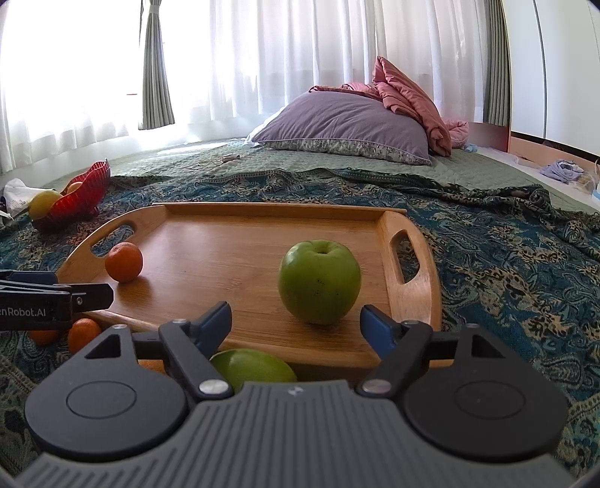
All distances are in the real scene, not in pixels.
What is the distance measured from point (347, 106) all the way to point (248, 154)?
1.339 ft

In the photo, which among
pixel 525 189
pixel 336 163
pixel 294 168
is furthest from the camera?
pixel 336 163

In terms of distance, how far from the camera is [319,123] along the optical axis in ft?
3.11

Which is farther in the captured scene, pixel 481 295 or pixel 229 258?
pixel 229 258

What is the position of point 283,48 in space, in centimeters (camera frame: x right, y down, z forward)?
(-8.4, -114.0, 139.5)

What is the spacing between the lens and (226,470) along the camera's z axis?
3.3cm

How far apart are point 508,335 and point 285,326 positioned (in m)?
0.17

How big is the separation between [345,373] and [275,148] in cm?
101.6

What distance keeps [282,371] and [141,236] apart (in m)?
0.30

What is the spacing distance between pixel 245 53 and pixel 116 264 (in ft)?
5.53

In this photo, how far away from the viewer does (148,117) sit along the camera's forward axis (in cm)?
146.0

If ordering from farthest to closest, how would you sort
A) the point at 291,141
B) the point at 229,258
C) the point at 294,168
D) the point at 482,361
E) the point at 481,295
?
the point at 291,141, the point at 294,168, the point at 229,258, the point at 481,295, the point at 482,361

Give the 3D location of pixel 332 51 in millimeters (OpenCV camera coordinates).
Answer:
(205, -1099, 1359)

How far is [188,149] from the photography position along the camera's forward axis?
1322 mm

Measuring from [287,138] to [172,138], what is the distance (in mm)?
1116

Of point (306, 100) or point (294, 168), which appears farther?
point (306, 100)

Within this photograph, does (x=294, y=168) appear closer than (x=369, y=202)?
No

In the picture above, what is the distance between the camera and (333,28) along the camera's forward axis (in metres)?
1.28

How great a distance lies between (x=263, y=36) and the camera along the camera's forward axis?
136.5cm

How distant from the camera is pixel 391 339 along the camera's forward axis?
93 millimetres

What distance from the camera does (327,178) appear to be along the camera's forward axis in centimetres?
59.5

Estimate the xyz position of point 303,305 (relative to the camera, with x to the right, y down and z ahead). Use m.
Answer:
(0.004, 0.040, 0.169)

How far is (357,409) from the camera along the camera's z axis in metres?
0.05
